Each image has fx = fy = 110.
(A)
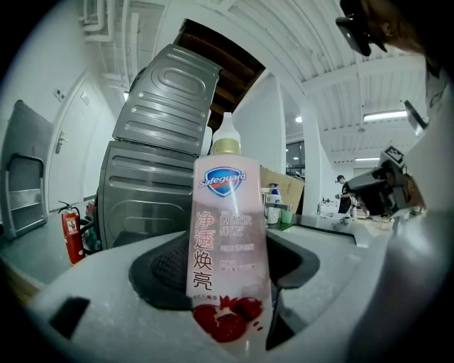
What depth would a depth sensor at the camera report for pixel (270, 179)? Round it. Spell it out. fifty-two centimetres
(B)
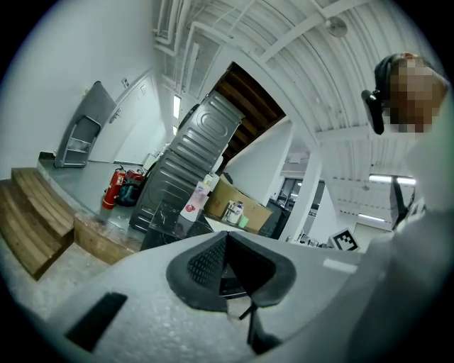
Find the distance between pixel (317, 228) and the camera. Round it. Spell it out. three hundred eighty-eight centimetres
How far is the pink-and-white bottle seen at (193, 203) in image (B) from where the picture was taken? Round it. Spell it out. forty-eight centimetres
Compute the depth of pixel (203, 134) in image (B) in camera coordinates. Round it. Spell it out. one hundred one centimetres
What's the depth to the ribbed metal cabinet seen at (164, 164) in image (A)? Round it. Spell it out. forty-eight centimetres
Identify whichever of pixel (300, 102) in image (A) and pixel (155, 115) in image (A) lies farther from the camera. pixel (300, 102) in image (A)
